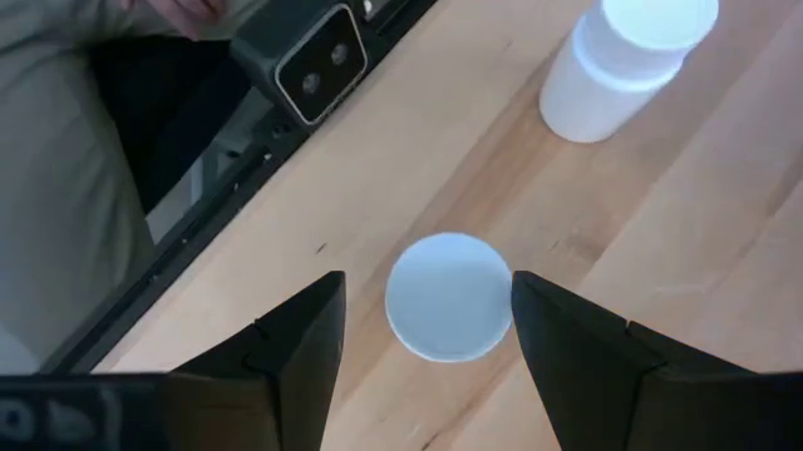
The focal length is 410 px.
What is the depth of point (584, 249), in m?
0.180
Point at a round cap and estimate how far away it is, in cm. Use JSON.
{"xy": [447, 293], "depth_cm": 11.1}
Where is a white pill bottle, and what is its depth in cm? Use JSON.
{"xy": [631, 41], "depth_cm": 12.6}
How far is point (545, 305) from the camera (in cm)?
8.8
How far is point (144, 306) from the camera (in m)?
0.190
